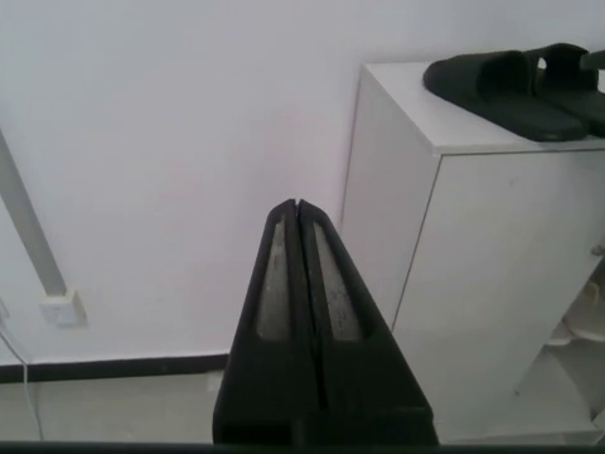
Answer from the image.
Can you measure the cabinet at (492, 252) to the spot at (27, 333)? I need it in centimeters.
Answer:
around 85.1 cm
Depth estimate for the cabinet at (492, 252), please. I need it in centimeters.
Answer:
around 44.8 cm
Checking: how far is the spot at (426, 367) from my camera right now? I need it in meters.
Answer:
around 0.571 m
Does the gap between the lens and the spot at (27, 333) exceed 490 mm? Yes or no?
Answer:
yes
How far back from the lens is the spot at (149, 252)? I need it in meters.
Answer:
around 0.703 m
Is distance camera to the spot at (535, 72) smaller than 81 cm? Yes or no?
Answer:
yes
